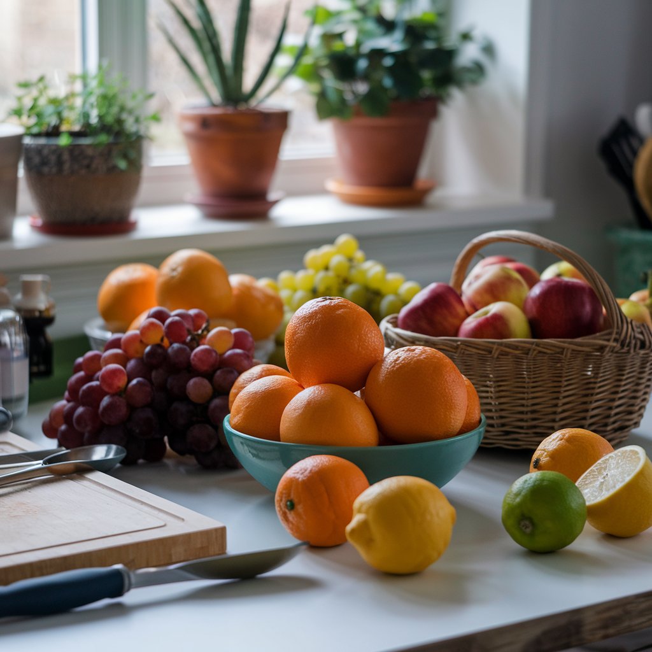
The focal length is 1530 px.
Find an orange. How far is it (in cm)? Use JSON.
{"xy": [416, 395], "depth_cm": 117.8}
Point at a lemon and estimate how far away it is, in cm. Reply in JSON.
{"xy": [401, 524], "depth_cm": 107.9}
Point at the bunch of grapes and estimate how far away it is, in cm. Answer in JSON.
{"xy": [156, 389], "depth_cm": 135.7}
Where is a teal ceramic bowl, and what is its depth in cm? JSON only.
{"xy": [367, 458], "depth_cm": 117.4}
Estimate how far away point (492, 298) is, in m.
1.43
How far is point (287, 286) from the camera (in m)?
1.79
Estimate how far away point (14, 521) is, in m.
1.14
